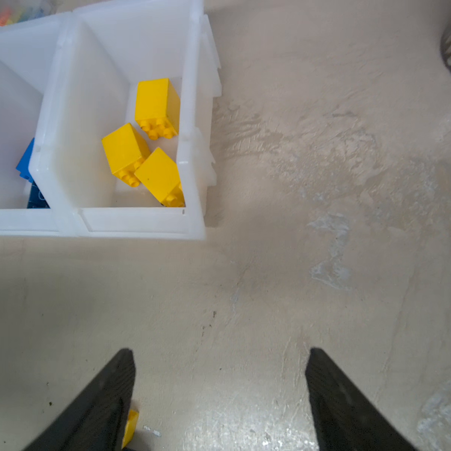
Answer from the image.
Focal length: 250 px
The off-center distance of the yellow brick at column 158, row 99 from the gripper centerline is 5 cm to the left.
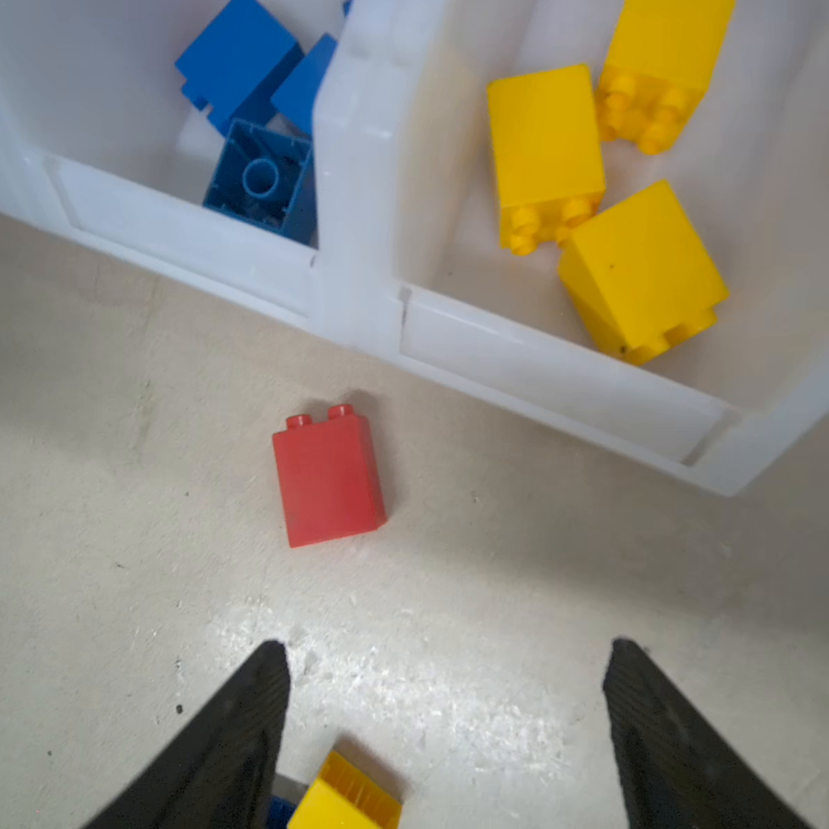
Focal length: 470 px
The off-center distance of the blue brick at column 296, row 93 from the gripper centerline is 5 cm to the left.
